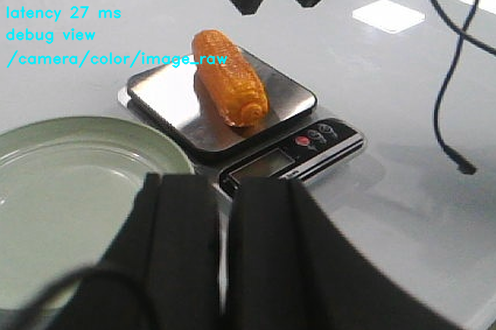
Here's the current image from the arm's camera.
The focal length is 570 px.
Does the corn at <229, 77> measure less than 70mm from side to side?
yes
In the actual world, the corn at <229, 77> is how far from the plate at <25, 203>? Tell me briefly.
About 188mm, straight-line.
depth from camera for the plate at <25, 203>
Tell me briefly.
About 441mm.
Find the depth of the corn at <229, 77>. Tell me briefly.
476mm or so.
